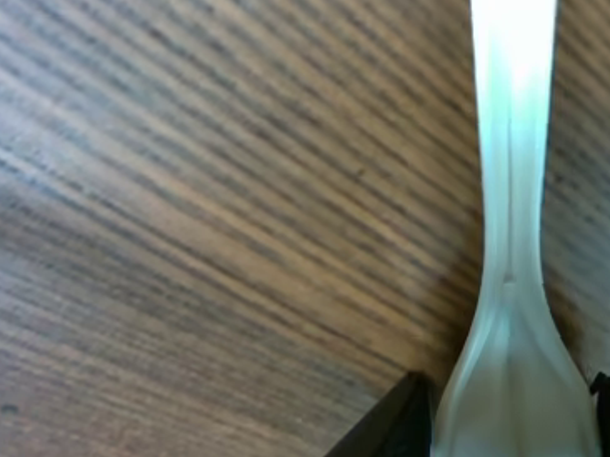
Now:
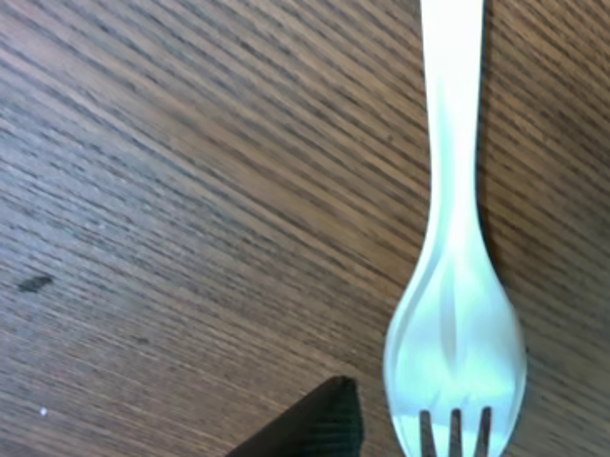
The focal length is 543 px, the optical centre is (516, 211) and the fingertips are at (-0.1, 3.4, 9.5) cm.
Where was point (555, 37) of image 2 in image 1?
[589, 57]
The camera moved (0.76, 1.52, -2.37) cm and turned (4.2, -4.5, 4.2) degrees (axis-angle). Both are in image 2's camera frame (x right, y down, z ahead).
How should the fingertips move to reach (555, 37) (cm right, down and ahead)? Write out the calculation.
Match in image 1: (589, 57)
Lens distortion: small
With the camera's turn undone = (589, 57) rotated by (-4.2, 4.5, -4.2) degrees = (621, 91)
Disparity in x = 621 - 555 = 66 px
Pixels from centre = 621 - 516 = 105 px
Depth = (focal length * move right - pixels from centre * move ahead) / disparity = (543 * 0.76 - 105 * (-2.37)) / 66 = (412.68 - (-248.85)) / 66 = 661.53 / 66 = 10.0 cm
Right of the camera = (x - centre x) * depth / focal length = (555 - 516) * 10.0 / 543 = 0.7 cm
Down from the camera = (y - centre y) * depth / focal length = (37 - 211) * 10.0 / 543 = -3.2 cm
From the fingertips = (right, down, depth) - fingertips = (0.7, -3.2, 10.0) - (-0.1, 3.4, 9.5) = (0.8, -6.6, 0.5) cm
Between the fingers? no
